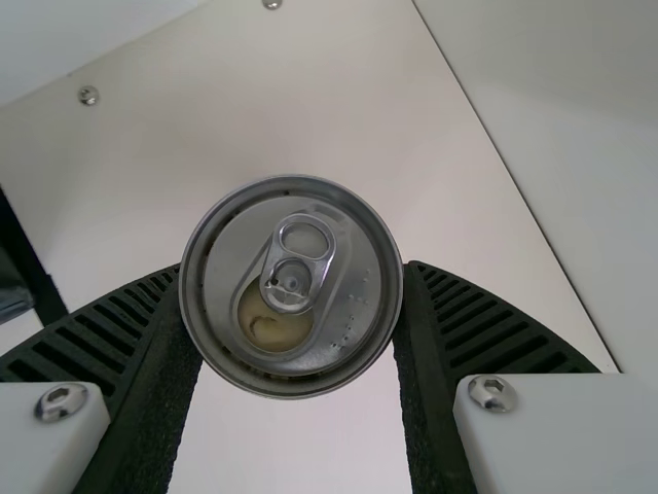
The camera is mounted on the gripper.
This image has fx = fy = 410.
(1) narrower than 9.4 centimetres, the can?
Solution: Yes
